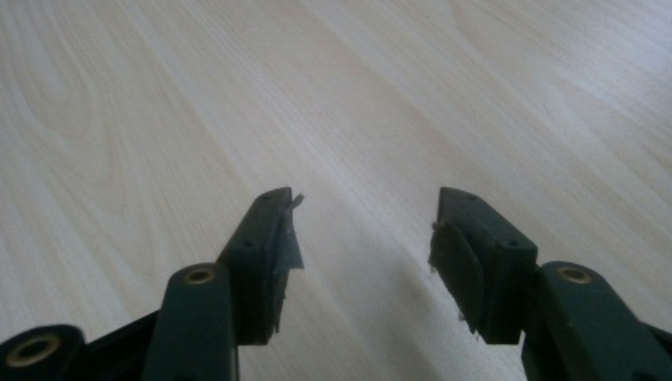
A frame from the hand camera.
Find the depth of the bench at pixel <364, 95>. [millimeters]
Approximately 161 mm.
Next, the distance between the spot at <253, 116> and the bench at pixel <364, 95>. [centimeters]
Approximately 5.1 cm.
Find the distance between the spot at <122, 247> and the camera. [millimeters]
Approximately 132 mm.
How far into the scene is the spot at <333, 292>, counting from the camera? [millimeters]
Approximately 125 mm.
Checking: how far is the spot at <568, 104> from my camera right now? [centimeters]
Approximately 15.8 cm.
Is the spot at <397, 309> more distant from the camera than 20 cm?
No.
